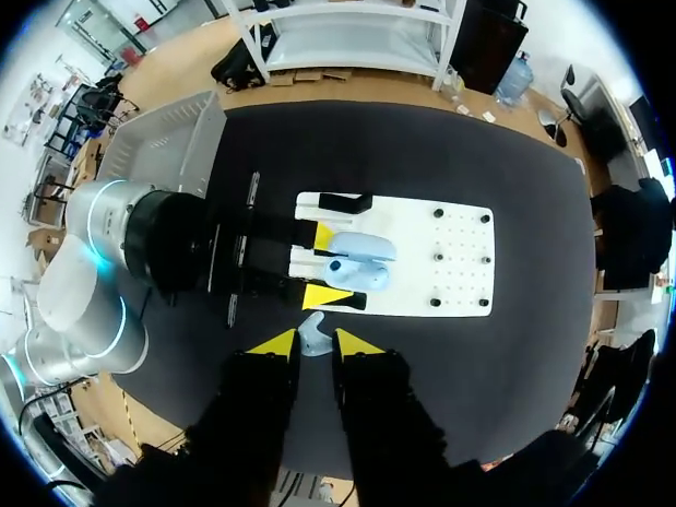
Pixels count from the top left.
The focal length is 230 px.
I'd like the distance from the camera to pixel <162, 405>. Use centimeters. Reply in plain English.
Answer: 28.9cm from the camera.
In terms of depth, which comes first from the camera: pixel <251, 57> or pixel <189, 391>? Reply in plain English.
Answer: Pixel <189, 391> is nearer.
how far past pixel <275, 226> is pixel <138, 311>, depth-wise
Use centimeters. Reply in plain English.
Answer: 13.9cm behind.
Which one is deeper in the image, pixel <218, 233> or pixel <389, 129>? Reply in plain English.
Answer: The more distant is pixel <389, 129>.
